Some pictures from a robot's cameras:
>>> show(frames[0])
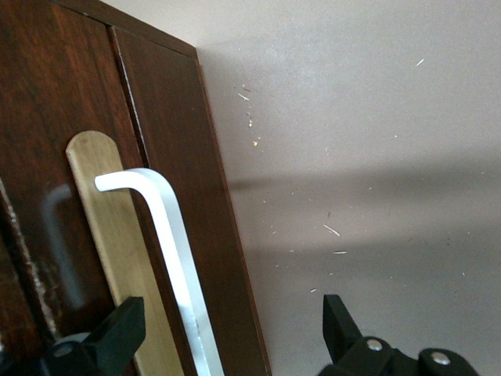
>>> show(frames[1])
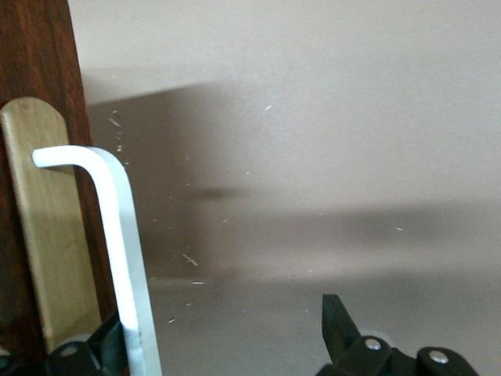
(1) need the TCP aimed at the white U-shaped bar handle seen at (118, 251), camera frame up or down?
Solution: up
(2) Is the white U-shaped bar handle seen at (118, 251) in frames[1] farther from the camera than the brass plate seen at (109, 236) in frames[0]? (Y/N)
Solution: N
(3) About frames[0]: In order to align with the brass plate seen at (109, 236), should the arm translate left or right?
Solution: left
